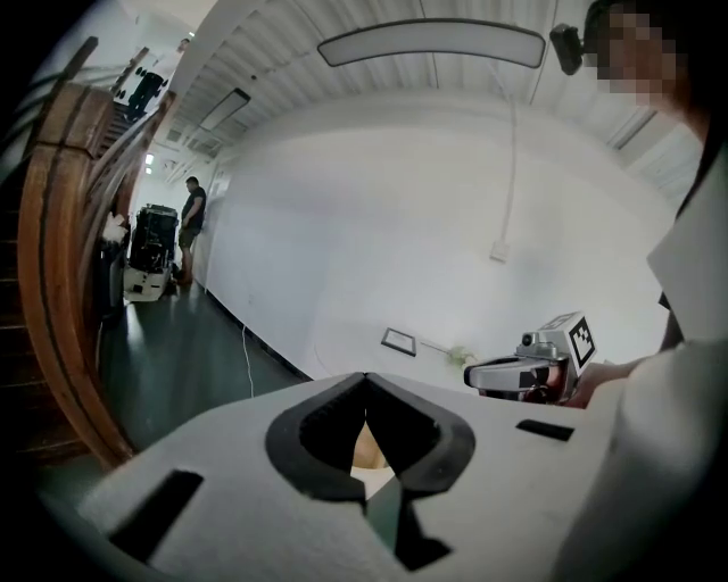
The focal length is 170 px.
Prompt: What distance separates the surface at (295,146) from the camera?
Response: It's roughly 132.3 centimetres from the lens.

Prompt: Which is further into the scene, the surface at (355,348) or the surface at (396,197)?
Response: The farther one is the surface at (396,197).

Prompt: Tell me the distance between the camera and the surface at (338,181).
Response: Depth: 113.3 centimetres.

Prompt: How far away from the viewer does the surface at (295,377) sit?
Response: Its depth is about 128.6 centimetres.

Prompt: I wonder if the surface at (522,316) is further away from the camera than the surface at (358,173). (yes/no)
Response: no

